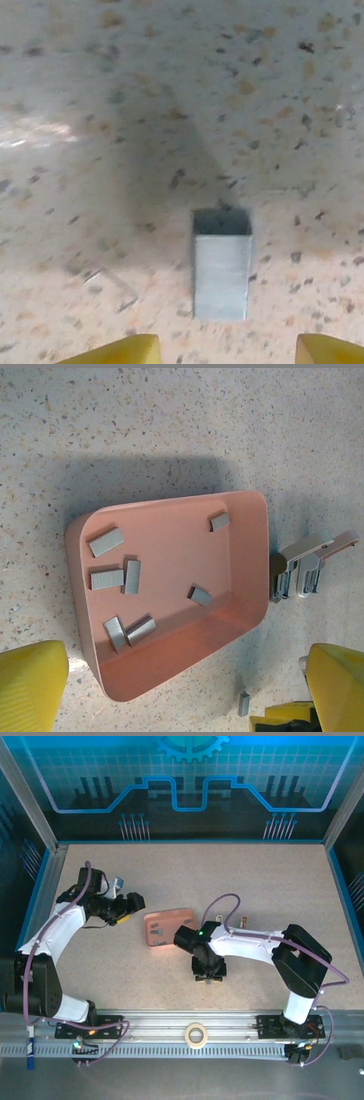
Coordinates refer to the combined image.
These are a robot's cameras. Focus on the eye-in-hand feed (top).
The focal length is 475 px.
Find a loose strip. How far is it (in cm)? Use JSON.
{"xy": [223, 264], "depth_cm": 10.6}
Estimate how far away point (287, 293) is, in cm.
11.5
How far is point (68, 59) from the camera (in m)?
0.082
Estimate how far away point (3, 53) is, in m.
0.081
